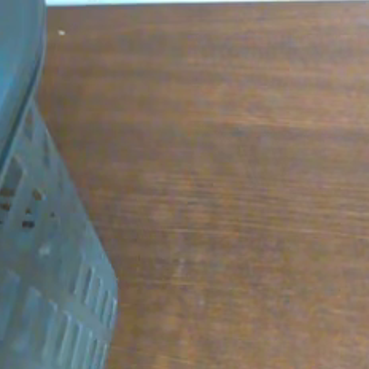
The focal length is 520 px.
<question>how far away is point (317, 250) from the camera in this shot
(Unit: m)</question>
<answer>0.405</answer>
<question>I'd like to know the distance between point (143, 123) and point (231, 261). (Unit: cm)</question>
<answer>16.2</answer>
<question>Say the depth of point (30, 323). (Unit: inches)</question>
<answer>8.8</answer>
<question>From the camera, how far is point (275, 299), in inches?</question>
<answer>15.4</answer>
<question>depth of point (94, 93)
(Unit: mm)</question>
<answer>520</answer>
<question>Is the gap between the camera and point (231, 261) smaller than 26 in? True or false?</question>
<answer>True.</answer>
